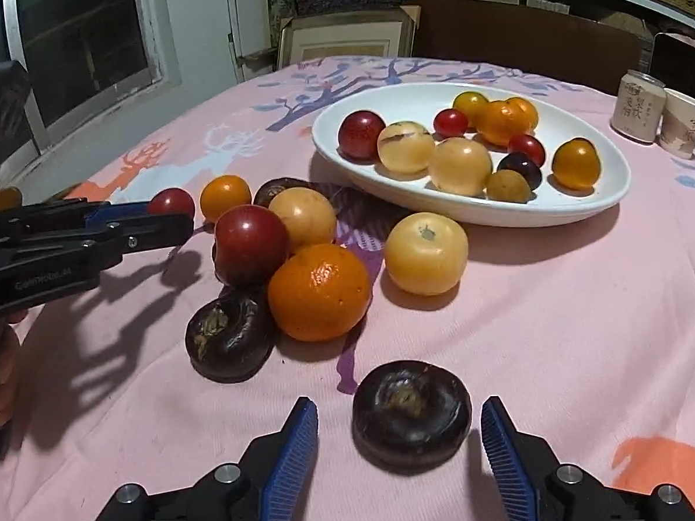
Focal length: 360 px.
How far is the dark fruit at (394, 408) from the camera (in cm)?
12.8
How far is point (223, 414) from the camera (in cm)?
13.9
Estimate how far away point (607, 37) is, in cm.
80.3
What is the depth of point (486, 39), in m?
0.995
